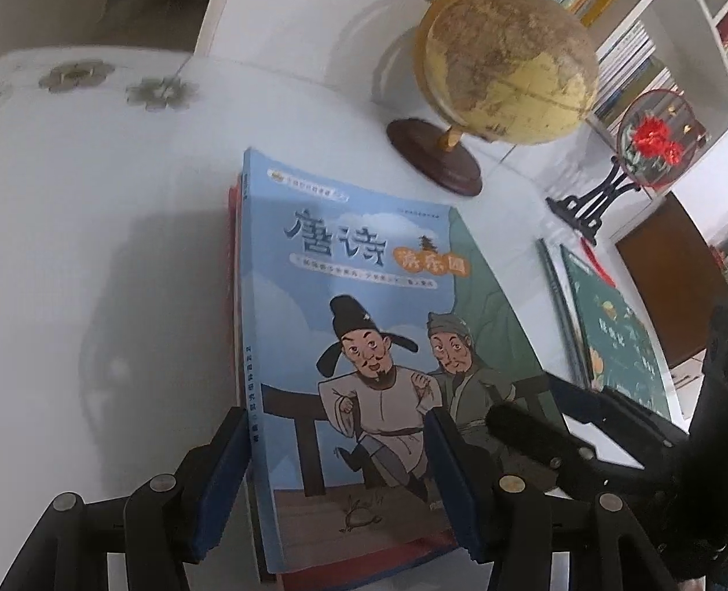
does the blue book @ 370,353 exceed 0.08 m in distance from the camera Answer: Yes.
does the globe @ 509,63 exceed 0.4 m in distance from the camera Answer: No.
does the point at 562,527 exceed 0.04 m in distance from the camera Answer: Yes.
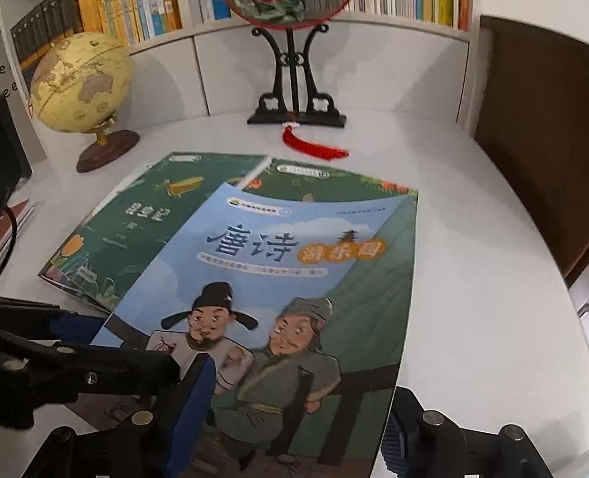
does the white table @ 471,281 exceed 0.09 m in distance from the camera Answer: Yes.
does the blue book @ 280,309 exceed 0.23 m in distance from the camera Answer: No.
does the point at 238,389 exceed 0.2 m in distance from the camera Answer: No.
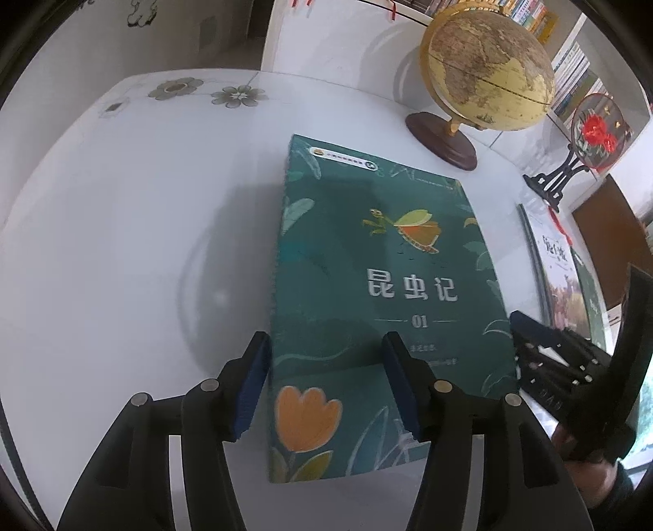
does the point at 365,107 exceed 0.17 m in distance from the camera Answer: Yes.
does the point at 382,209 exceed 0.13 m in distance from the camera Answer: Yes.
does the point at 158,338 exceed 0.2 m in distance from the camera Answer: No.
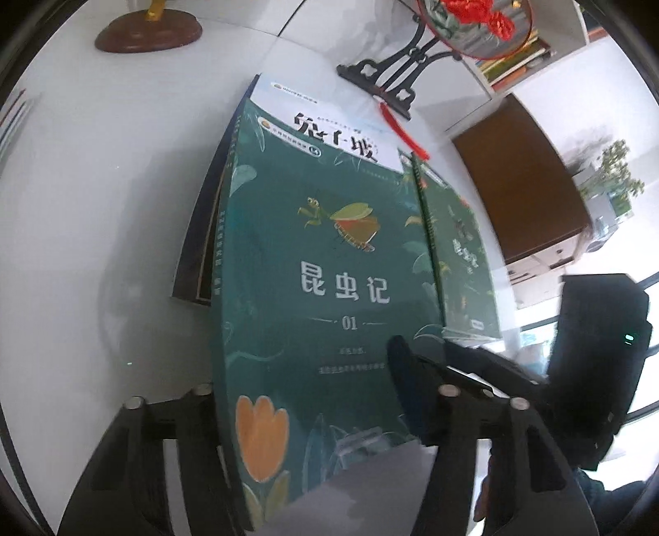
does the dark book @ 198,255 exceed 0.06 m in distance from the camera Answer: Yes.
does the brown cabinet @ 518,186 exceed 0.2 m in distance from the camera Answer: Yes.
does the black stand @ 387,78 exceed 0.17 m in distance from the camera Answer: Yes.
